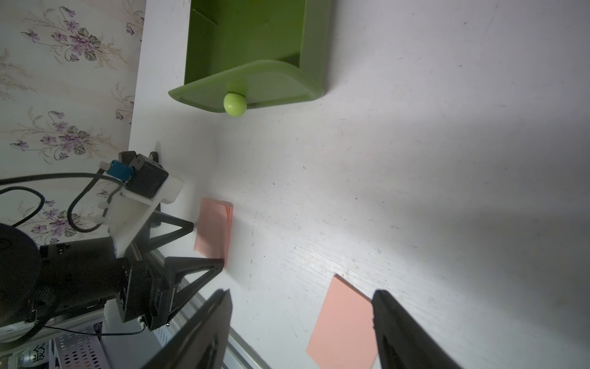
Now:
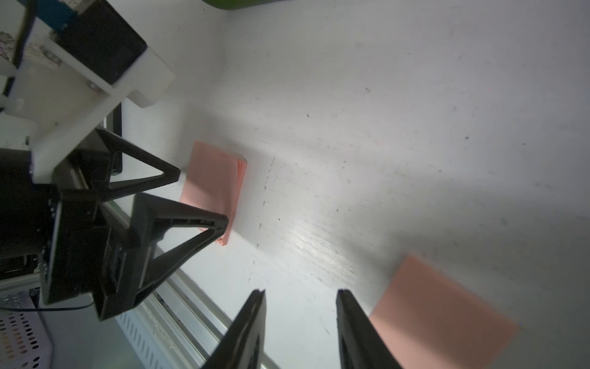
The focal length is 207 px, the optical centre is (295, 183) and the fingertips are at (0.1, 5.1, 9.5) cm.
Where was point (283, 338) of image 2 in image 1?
[270, 343]
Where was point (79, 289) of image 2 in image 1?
[138, 313]
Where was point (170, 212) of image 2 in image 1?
[185, 266]
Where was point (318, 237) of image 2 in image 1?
[285, 267]
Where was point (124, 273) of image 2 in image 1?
[161, 303]
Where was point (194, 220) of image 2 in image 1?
[199, 267]
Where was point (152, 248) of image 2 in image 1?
[175, 288]
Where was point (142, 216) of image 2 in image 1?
[169, 272]
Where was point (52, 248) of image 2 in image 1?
[127, 292]
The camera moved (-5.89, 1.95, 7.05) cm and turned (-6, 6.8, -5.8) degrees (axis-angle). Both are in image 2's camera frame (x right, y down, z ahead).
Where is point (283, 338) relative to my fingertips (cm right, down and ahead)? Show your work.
Same point in image 1: (270, 343)
Lens distortion: small
Without the rotation = (270, 343) rotated by (6, -6.8, 5.8) degrees = (233, 310)
Parallax in x = 233 - 283 = -50 px
Pixels from centre = 233 - 295 = -62 px
Depth = (focal length * move right - pixels from centre * move ahead) / parallax = (207 * (-5.89) - (-62) * 7.05) / (-50) = (-1219.23 - (-437.1)) / (-50) = -782.13 / (-50) = 15.6 cm
Right of the camera: about -0.9 cm
Down from the camera: about 10.9 cm
Offset = (right, down, depth) - fingertips = (-0.9, 10.9, 15.6) - (0.1, 5.1, 9.5) = (-1.0, 5.8, 6.1) cm
Would the fingertips close on that exact spot? no
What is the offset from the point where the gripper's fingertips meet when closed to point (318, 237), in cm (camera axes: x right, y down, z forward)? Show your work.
Same point in image 1: (285, 267)
Lens distortion: small
Without the rotation = (285, 267) rotated by (6, -6.8, 5.8) degrees = (254, 241)
Parallax in x = 254 - 318 = -64 px
Pixels from centre = 254 - 295 = -41 px
Depth = (focal length * move right - pixels from centre * move ahead) / parallax = (207 * (-5.89) - (-41) * 7.05) / (-64) = (-1219.23 - (-289.05)) / (-64) = -930.18 / (-64) = 14.5 cm
Right of the camera: about 1.6 cm
Down from the camera: about 3.5 cm
Offset = (right, down, depth) - fingertips = (1.6, 3.5, 14.5) - (0.1, 5.1, 9.5) = (1.5, -1.6, 5.0) cm
Would the fingertips close on that exact spot? no
